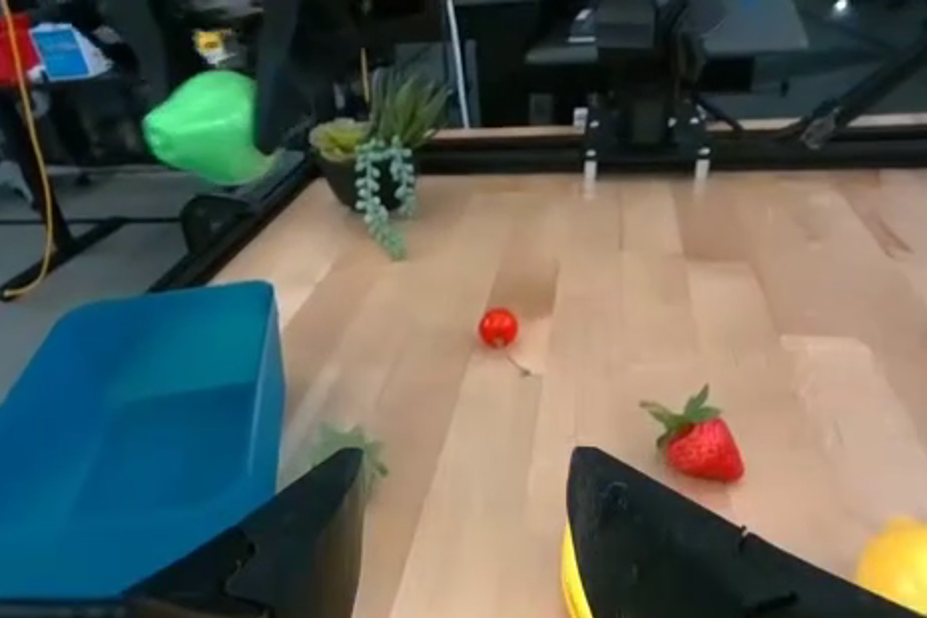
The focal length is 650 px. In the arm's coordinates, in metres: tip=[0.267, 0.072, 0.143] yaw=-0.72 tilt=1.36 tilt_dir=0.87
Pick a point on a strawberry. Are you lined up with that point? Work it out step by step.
Strawberry: pixel (696, 441)
Spot straight below the gripper: below the image
Offset right in the image ≈ 0.110 m
Offset up in the image ≈ 0.152 m
Image right, in the arm's axes = (cos(yaw), sin(yaw)) = (cos(-0.72), sin(-0.72)) = (0.752, -0.659)
Image up, in the arm's axes = (-sin(yaw), cos(yaw)) = (0.659, 0.752)
Move = offset right * image right + offset up * image up = 0.110 * (0.752, -0.659) + 0.152 * (0.659, 0.752) = (0.183, 0.042) m
Goal = tip + move = (0.267, 0.072) + (0.183, 0.042) = (0.450, 0.114) m
Distance to move = sqrt(0.183^2 + 0.042^2) = 0.188 m
Lined up (within 0.02 m)? 0.188 >= 0.02, so no
